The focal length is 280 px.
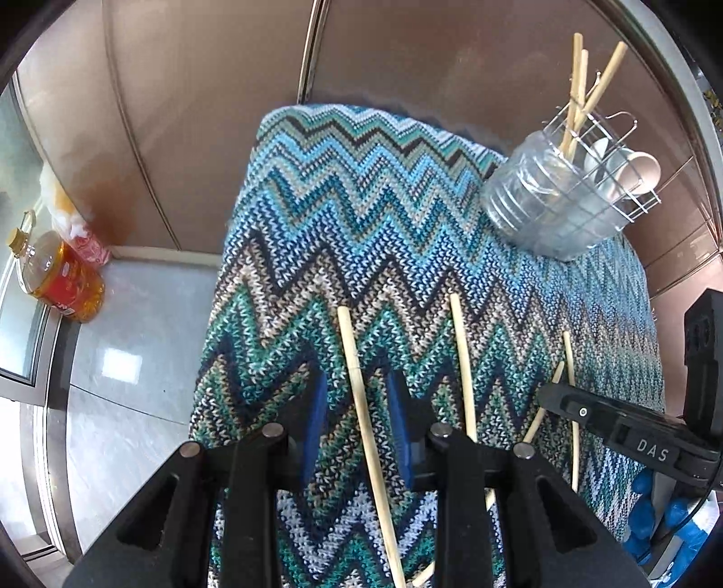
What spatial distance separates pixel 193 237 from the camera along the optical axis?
48.0 centimetres

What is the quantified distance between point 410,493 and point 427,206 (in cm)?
19.4

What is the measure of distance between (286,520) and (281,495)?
15 mm

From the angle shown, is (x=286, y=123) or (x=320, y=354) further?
(x=286, y=123)

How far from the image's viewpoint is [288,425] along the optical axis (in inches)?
3.17

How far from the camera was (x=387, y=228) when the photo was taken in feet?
0.591

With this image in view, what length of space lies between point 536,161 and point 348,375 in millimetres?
190

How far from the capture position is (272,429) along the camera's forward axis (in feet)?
0.249

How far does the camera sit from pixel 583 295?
21.6 centimetres

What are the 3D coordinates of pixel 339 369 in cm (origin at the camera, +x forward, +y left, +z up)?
(13.9, 1.0, -3.3)

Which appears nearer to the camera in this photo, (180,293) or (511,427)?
(511,427)

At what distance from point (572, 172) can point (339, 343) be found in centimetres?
18.8

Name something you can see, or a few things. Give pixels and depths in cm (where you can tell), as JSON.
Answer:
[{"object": "zigzag knit cloth", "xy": [362, 203], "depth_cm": 18.4}, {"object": "oil bottle", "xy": [59, 280]}, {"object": "clear liner", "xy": [565, 199]}]

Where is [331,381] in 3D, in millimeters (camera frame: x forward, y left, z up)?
(136, 13, -39)

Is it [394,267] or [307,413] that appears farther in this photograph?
[394,267]

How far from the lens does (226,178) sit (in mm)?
346

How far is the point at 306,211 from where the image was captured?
0.161 meters

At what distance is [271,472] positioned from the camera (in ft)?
0.200
